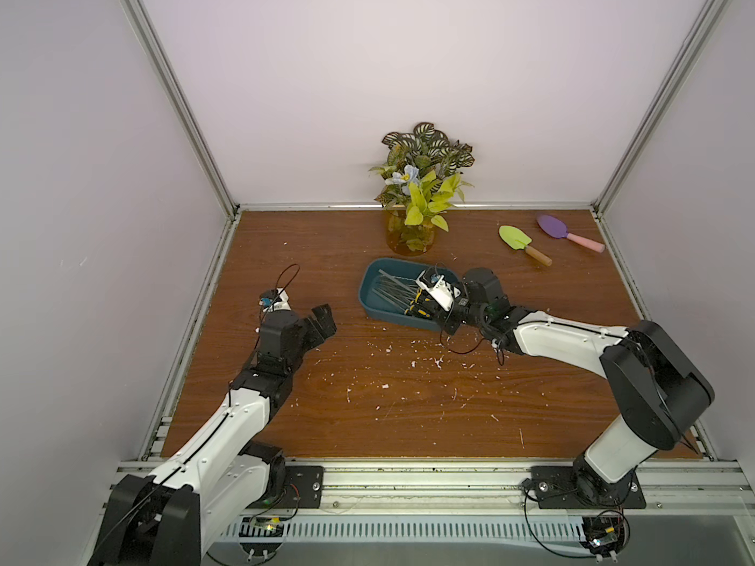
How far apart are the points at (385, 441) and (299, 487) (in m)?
0.185
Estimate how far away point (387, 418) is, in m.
0.843
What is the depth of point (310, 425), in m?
0.836
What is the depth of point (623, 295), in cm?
105.5
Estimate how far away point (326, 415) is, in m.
0.846
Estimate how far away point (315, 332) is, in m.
0.780
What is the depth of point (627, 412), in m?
0.488
